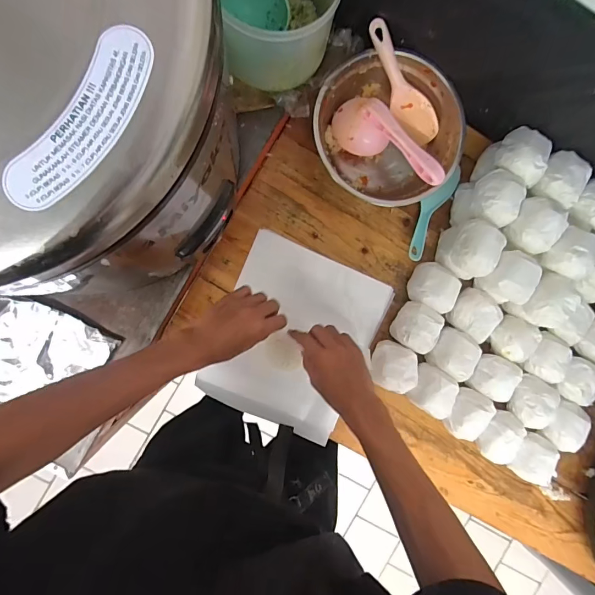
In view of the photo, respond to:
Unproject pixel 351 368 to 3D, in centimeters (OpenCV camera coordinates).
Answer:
(7.3, 9.6, 52.6)

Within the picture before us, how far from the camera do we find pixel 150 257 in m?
0.571

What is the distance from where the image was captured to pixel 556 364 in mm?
662

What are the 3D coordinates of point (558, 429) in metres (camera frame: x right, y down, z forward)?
(0.449, 0.226, 0.673)

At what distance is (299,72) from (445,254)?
35.3 centimetres

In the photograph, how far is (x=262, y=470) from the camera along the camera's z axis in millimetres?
538

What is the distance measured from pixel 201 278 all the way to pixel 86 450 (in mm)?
310

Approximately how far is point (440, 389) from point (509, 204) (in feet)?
1.020

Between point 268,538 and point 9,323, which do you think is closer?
point 268,538

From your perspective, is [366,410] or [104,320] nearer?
[366,410]

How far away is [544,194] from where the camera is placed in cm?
62.3

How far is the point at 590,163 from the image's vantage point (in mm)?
607

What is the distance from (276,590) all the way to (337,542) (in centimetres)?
13.5

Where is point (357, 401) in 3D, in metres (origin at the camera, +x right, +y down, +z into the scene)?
(0.078, 0.135, 0.511)

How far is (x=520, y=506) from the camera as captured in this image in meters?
0.711

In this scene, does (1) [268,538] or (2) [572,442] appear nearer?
(1) [268,538]

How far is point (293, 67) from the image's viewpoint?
1.743ft

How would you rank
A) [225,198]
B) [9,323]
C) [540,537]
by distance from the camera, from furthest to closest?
1. [540,537]
2. [9,323]
3. [225,198]

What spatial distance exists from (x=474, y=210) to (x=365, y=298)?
8.65 inches

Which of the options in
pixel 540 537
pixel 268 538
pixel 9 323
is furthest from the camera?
pixel 540 537

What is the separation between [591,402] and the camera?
2.214ft

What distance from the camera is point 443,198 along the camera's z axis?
2.169 ft

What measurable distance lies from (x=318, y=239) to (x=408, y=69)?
0.295 metres
